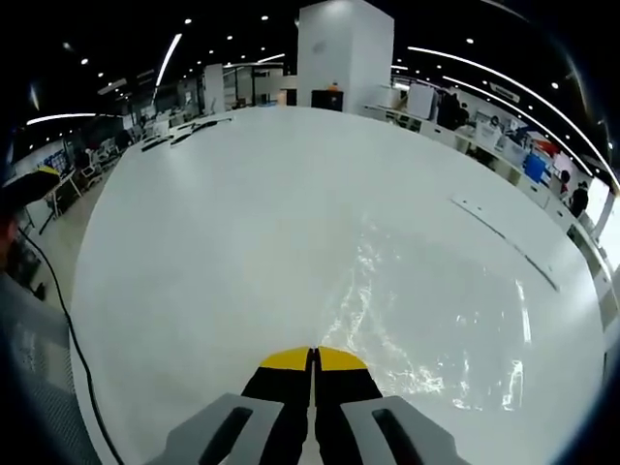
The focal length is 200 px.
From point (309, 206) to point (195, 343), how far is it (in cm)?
19.1

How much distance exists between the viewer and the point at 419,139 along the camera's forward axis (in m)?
0.647

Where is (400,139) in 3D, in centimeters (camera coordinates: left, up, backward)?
(-30.6, 38.0, -57.8)

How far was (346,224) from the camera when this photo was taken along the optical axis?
222 mm

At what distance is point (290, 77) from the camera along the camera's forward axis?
261.8 cm

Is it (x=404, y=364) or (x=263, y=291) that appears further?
(x=263, y=291)

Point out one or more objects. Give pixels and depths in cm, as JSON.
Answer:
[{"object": "white table", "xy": [213, 242], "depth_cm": 19.6}, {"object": "zip bag", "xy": [436, 320], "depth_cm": 14.0}]

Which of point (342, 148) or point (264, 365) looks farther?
point (342, 148)

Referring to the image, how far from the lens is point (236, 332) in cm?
13.2

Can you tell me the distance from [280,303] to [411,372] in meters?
0.111

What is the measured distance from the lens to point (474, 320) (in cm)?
13.6

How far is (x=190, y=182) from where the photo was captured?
299 millimetres

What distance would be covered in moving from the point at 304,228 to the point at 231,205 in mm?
106

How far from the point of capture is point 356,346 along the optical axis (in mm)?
129

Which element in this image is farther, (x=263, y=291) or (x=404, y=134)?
(x=404, y=134)

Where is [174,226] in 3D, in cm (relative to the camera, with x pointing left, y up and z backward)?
(17.1, 3.0, -21.5)

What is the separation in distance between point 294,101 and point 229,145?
3080 millimetres

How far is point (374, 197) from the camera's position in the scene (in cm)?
26.9
